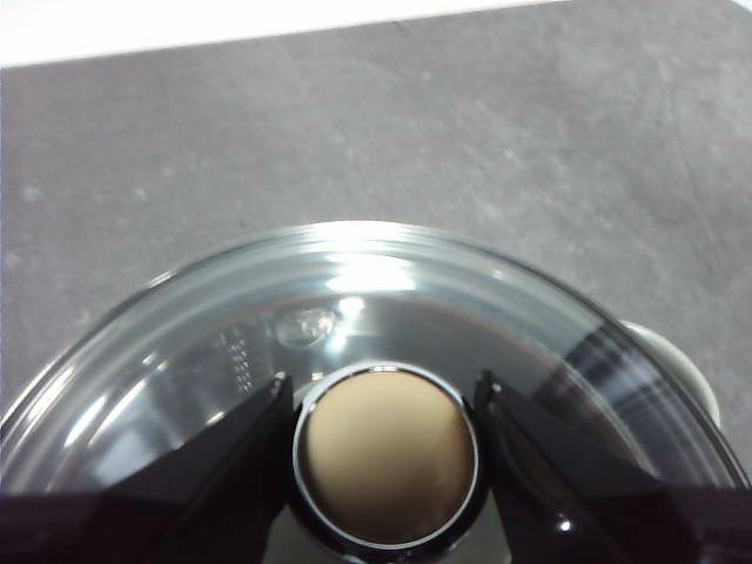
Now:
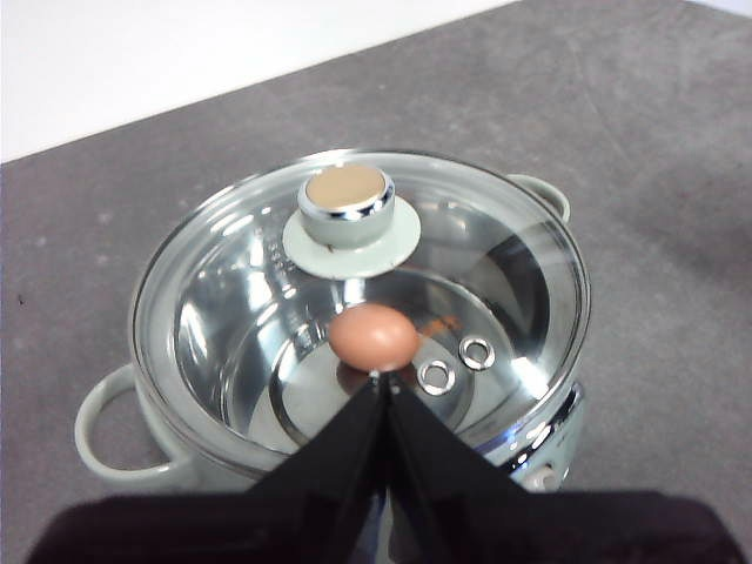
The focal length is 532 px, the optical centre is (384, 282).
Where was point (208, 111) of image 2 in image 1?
[202, 61]
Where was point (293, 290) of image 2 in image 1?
hidden
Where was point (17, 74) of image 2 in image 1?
out of view
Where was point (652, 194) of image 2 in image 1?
[750, 312]
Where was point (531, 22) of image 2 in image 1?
[617, 29]
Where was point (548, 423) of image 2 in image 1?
out of view
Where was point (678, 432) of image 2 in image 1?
out of view
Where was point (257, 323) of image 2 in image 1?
hidden
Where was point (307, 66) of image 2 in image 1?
[337, 25]
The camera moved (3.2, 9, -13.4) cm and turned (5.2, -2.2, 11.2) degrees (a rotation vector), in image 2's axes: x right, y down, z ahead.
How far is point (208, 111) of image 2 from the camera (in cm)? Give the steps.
Same point in image 1: (202, 61)
Lens distortion: small
Without the rotation = (202, 61) rotated by (-5.2, 2.2, -11.2) degrees = (196, 153)
Shift in y = 153 - 111 = 42 px
Pixels from centre = 153 - 282 = -129 px
Depth = (focal length * move down - pixels from centre * move ahead) / shift = (532 * 9 - (-129) * (-13.4)) / 42 = (4788 - 1728.6) / 42 = 3059.4 / 42 = 72.8 cm
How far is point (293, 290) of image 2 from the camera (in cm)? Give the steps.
Same point in image 1: hidden, so can't triangulate
Depth by eye: about 36.8 cm
